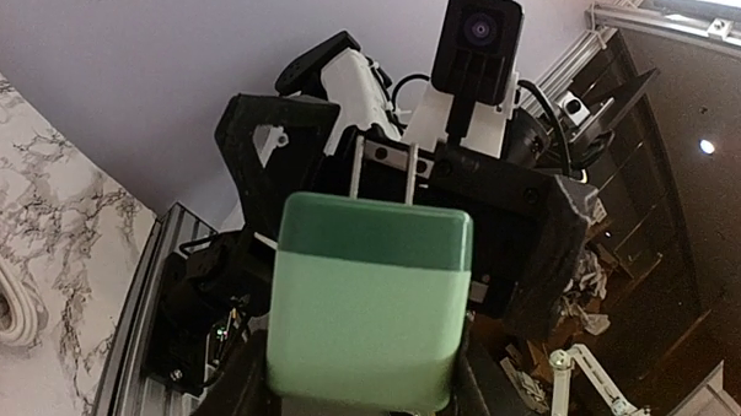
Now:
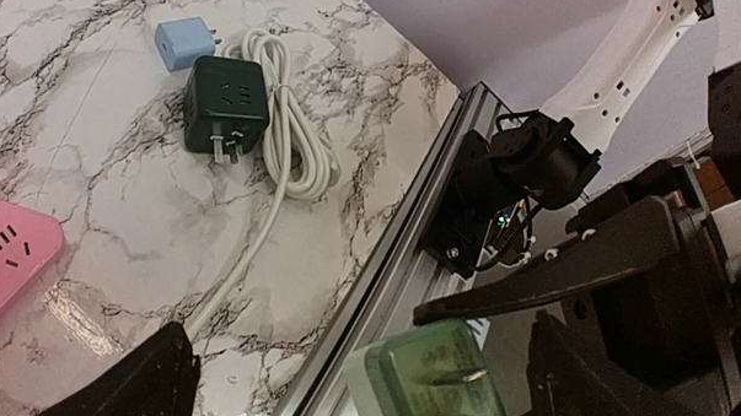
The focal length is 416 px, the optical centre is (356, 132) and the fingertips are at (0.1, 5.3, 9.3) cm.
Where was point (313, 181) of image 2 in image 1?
[23, 326]
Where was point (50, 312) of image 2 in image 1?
out of view
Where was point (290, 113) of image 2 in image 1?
out of view
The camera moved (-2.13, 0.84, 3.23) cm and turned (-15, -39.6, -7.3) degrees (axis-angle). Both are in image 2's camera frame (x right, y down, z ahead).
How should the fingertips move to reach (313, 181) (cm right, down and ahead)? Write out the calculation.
Match in image 1: (23, 326)
Lens distortion: too large to triangulate
Depth by eye ≈ 32.0 cm
Right of the camera = (x − centre x) × depth ÷ focal length = (313 − 356) × 32.0 ÷ 416 = -3.3 cm
Down from the camera = (y − centre y) × depth ÷ focal length = (181 − 132) × 32.0 ÷ 416 = 3.8 cm
Offset = (right, down, depth) − fingertips = (-3.3, 3.8, 32.0) − (0.1, 5.3, 9.3) = (-3.4, -1.5, 22.7) cm
If I closed now, would that point be between the fingertips? no
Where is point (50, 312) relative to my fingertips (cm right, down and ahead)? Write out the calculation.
Match in image 1: out of view, so can't triangulate
Depth by eye ≈ 19.7 cm
Right of the camera ≈ -19.4 cm
Down from the camera ≈ 11.4 cm
Offset = (right, down, depth) − fingertips = (-19.4, 11.4, 19.7) − (0.1, 5.3, 9.3) = (-19.5, 6.1, 10.4) cm
If I closed now, would that point be between the fingertips? no
